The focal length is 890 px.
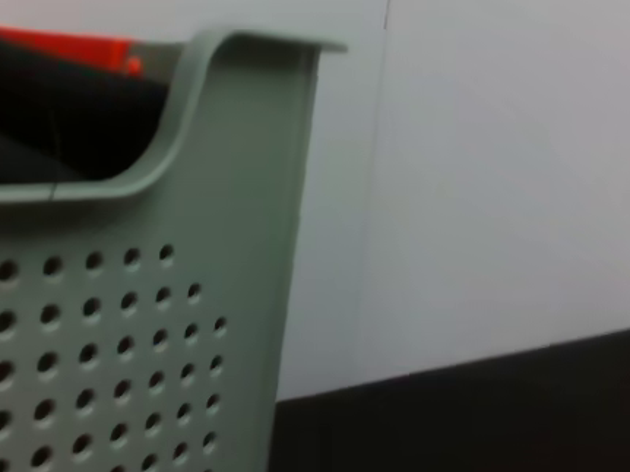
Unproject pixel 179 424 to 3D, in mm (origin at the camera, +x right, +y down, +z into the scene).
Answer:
(-37, 51, 242)

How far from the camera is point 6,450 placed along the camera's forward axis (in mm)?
197

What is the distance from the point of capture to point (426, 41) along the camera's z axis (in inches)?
24.26

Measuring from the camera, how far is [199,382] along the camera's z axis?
0.800 feet

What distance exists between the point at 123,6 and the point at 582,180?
0.462m

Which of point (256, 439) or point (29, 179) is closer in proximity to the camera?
point (29, 179)

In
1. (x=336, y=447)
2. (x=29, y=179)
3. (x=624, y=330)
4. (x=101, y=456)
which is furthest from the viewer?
(x=624, y=330)

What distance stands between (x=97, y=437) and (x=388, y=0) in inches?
16.85

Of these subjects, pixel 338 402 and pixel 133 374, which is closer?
pixel 133 374

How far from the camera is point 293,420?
24.40 inches

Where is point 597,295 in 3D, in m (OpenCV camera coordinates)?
(0.251, 0.053, 0.822)

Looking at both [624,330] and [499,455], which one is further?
[624,330]

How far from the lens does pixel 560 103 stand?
729 millimetres

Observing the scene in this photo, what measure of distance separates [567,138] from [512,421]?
0.236 meters

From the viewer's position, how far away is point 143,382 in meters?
0.226

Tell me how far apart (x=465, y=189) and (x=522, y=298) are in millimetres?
132

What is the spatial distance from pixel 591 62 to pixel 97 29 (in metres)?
0.451

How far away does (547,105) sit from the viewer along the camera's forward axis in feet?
2.358

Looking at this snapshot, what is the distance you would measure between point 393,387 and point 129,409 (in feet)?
1.584

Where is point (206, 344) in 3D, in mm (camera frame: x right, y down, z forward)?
(-29, 30, 242)

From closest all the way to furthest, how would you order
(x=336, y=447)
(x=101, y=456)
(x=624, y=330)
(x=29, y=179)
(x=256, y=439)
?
(x=29, y=179), (x=101, y=456), (x=256, y=439), (x=336, y=447), (x=624, y=330)

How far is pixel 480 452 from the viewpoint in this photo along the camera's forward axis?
634mm

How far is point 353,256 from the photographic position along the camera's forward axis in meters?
0.622
